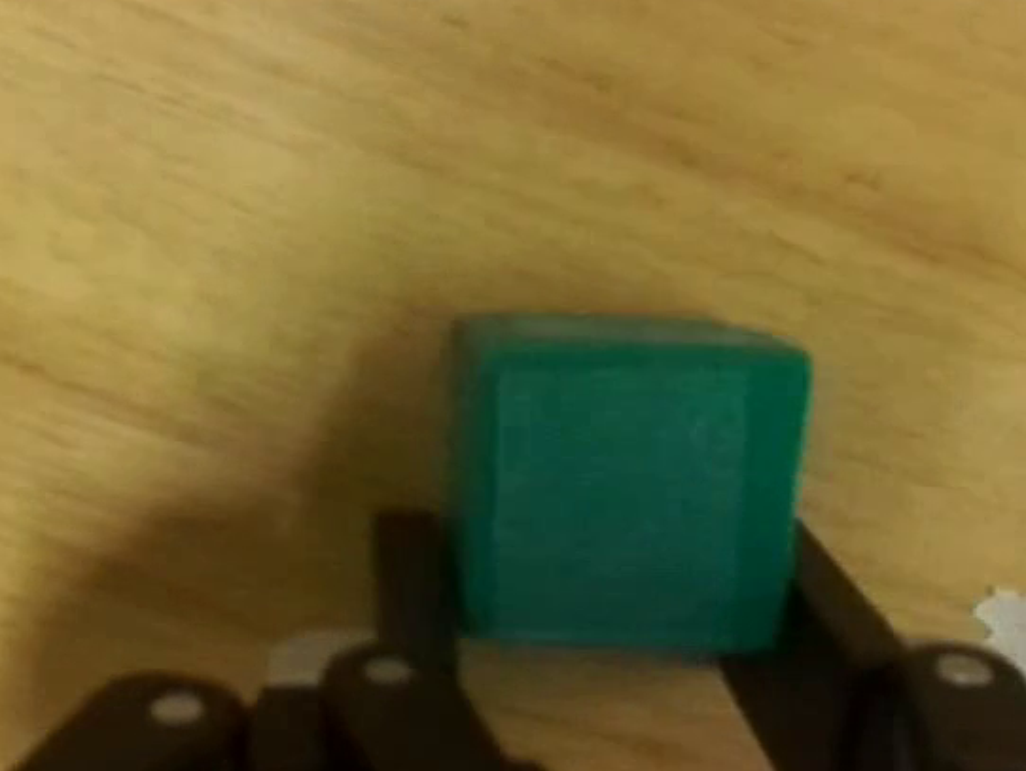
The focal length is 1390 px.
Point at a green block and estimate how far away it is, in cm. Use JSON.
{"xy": [629, 419], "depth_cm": 14.0}
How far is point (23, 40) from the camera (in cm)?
15.5
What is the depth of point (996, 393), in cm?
16.6
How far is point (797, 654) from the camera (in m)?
0.148
